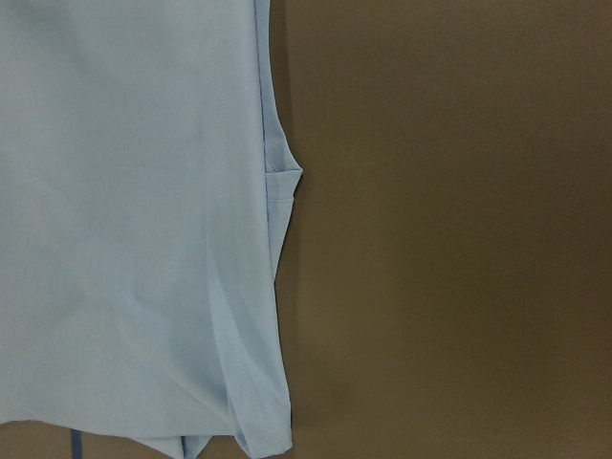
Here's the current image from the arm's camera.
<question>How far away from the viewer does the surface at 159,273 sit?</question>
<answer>The camera is separated from the surface at 159,273 by 309 millimeters.</answer>
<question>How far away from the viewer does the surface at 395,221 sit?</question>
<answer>The camera is separated from the surface at 395,221 by 258 millimeters.</answer>
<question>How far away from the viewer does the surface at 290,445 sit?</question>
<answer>The camera is separated from the surface at 290,445 by 277 millimeters.</answer>
